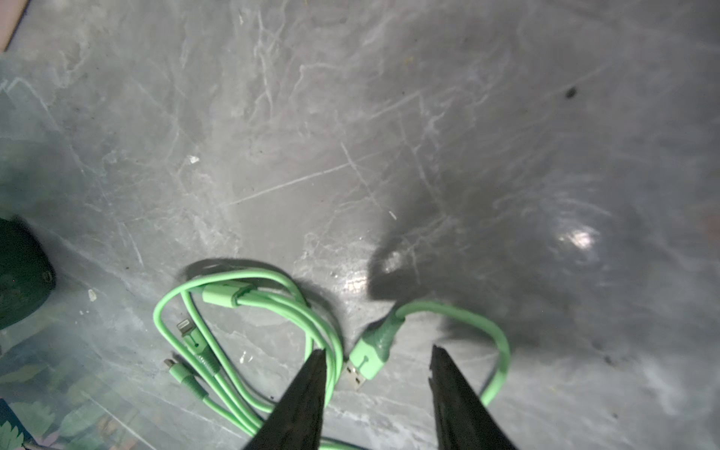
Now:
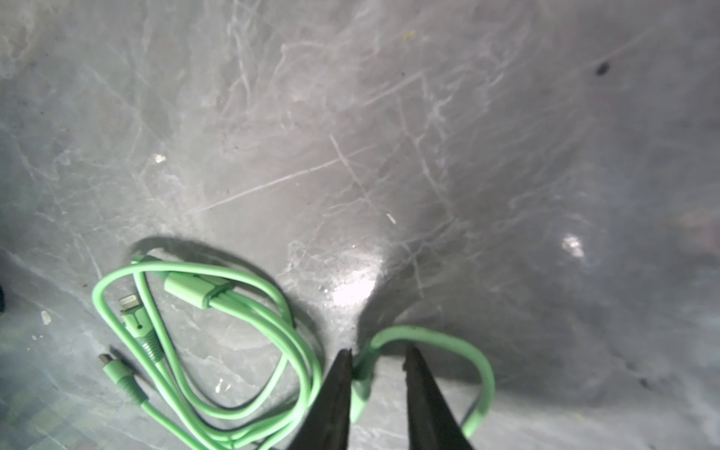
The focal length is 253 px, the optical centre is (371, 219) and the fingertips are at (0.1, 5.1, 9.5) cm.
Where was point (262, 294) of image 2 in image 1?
[280, 287]
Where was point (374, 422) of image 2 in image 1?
[377, 391]
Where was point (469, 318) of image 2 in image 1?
[459, 302]
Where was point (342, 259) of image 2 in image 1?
[350, 249]
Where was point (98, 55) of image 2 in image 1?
[143, 70]
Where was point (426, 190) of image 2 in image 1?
[423, 192]
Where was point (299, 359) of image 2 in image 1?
[318, 335]
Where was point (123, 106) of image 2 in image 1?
[163, 114]
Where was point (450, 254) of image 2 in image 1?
[443, 247]
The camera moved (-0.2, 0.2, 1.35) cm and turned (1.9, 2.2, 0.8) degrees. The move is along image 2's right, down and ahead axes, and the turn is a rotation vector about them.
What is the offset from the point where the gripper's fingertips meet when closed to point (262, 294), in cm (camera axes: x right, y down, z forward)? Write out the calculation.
In image 1: (280, 287)
Lens distortion: small
Corrected for the turn = (280, 287) rotated by (-1.9, -2.2, -0.8) degrees = (269, 299)
Shift in x = 269 − 262 = 7 px, too small to triangulate
Depth ≈ 10.8 cm
Right of the camera ≈ -4.7 cm
Down from the camera ≈ 3.0 cm
Offset = (right, down, depth) − fingertips = (-4.7, 3.0, 10.8) − (0.1, 5.1, 9.5) = (-4.8, -2.1, 1.3) cm
Between the fingers? no
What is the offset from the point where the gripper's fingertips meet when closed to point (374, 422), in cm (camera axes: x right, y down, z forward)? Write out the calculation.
In image 1: (377, 391)
Lens distortion: small
Corrected for the turn = (377, 391) rotated by (-1.9, -2.2, -0.8) degrees = (370, 403)
Shift in y = 403 − 422 = -19 px
Pixels from centre = 403 − 219 = 184 px
Depth = (focal length × move down − pixels from centre × move ahead) / shift = (253 × 0.2 − 184 × 1.35) / (-19) = (50.6 − 248.4) / (-19) = -197.8 / (-19) = 10.4 cm
Right of the camera ≈ 0.1 cm
Down from the camera ≈ 7.9 cm
Offset = (right, down, depth) − fingertips = (0.1, 7.9, 10.4) − (0.1, 5.1, 9.5) = (0.0, 2.8, 0.9) cm
Between the fingers? no
